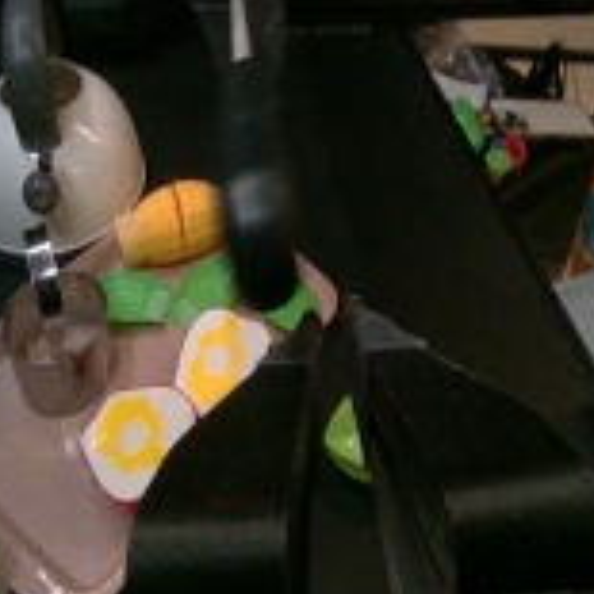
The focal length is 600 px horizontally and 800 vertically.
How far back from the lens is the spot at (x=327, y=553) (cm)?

29.8

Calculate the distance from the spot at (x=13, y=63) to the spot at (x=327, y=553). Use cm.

25.7

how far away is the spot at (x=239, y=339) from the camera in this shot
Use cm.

33.3

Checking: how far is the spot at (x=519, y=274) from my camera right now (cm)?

41.1

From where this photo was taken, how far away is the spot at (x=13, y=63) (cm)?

32.9

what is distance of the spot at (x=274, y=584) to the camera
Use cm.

7.2

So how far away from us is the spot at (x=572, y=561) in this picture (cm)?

7.2

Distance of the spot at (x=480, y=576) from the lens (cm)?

7.2

